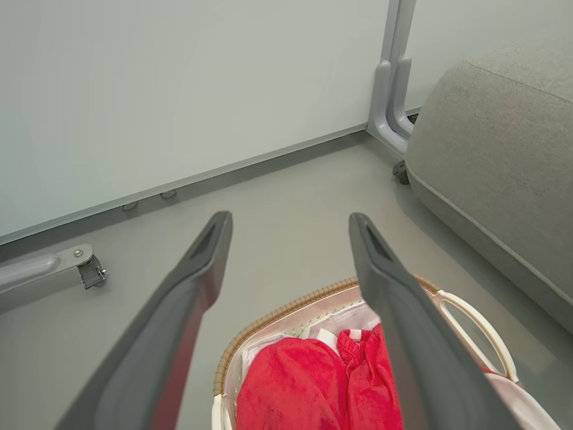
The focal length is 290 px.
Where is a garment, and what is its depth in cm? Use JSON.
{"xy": [290, 398], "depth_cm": 29.9}
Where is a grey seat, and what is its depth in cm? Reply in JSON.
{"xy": [535, 153], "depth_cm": 37.4}
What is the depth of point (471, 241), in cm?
52.6
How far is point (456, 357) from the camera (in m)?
0.06
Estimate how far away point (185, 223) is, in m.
0.71
